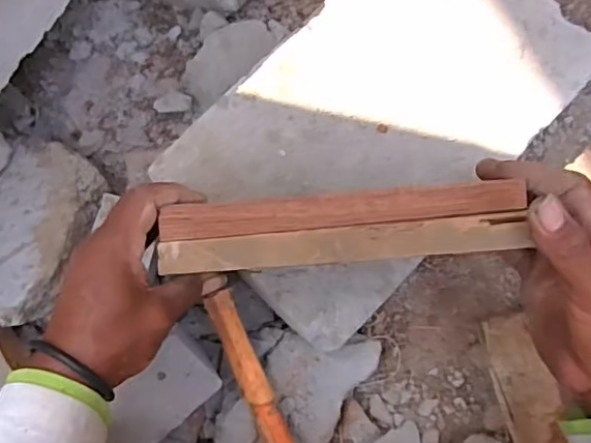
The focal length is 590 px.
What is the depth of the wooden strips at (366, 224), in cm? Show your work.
Endpoints: (157, 241), (526, 215)
Physical span ≈ 22.6 cm
Apparent span = √((526 − 157)² + (241 − 215)²) = 370 px
Distance = focal length × physical span ÷ apparent span = 590 × 22.6 ÷ 370 = 36.0 cm
